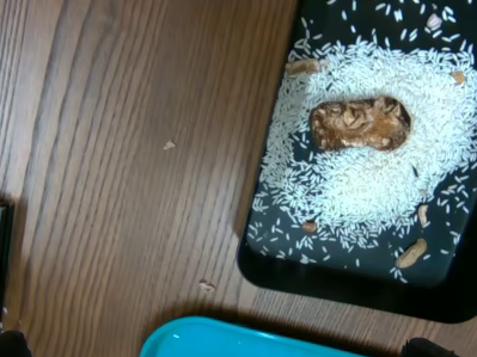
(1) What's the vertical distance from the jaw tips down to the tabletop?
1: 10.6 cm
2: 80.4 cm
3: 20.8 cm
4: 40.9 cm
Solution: 3: 20.8 cm
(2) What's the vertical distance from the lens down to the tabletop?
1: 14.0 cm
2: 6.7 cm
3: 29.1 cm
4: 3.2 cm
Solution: 3: 29.1 cm
